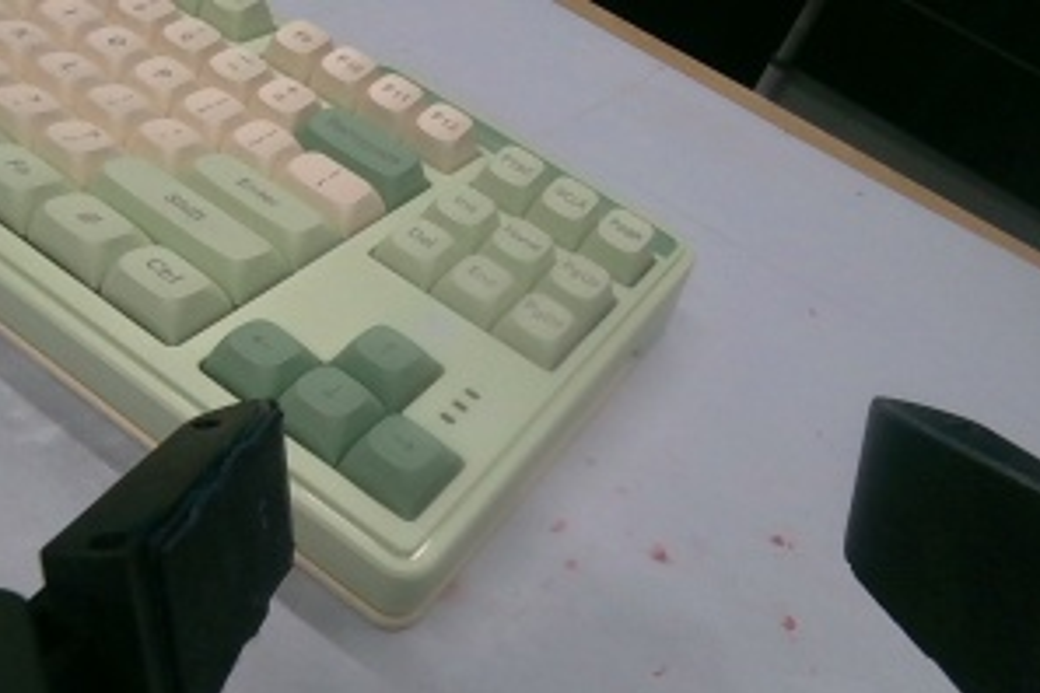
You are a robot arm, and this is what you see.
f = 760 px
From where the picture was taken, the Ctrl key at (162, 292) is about 0.163 m away.
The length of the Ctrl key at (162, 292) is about 0.022 m.
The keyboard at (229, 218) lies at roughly 0.183 m from the camera.
